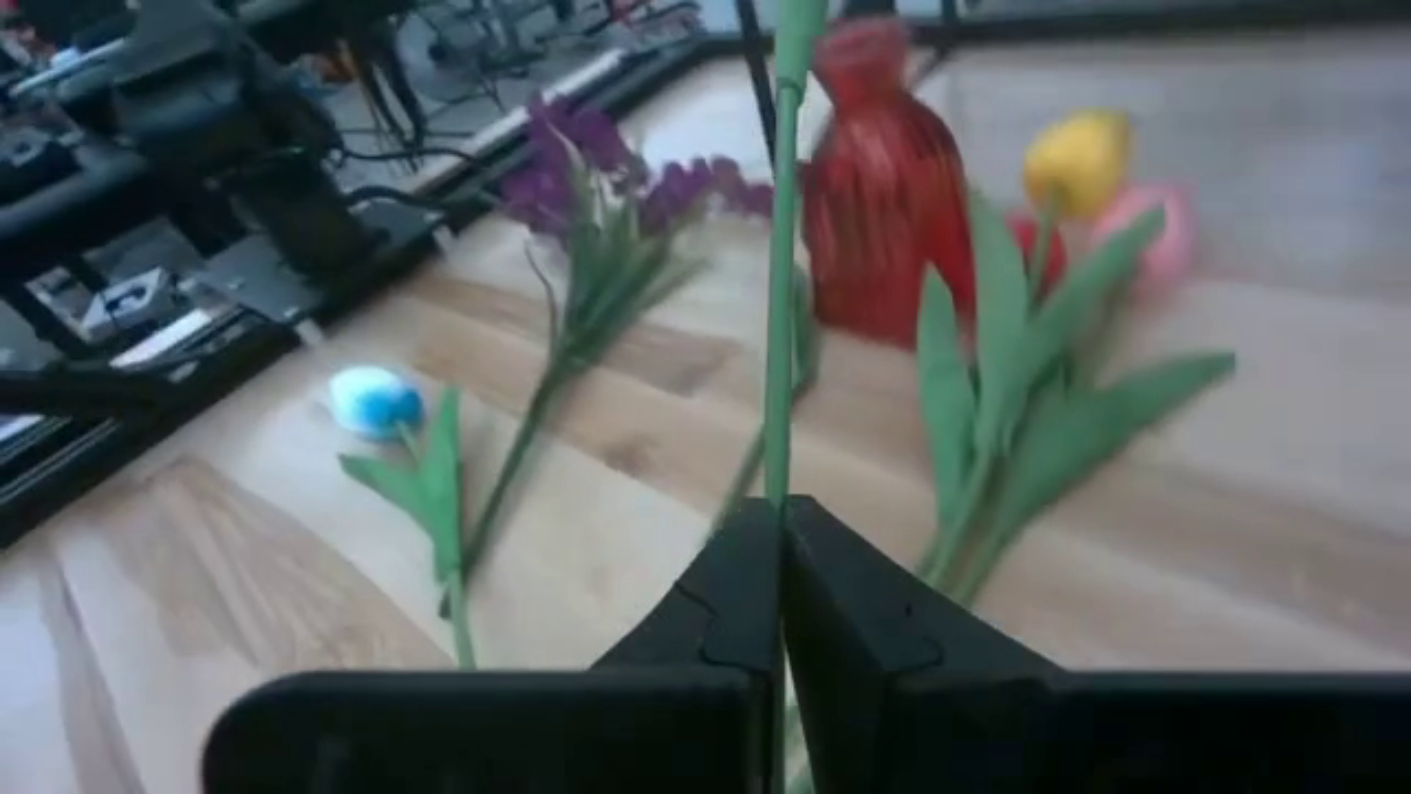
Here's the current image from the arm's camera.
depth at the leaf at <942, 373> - 0.237 meters
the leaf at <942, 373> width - 0.017 meters
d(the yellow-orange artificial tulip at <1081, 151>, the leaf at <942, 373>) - 0.100 meters
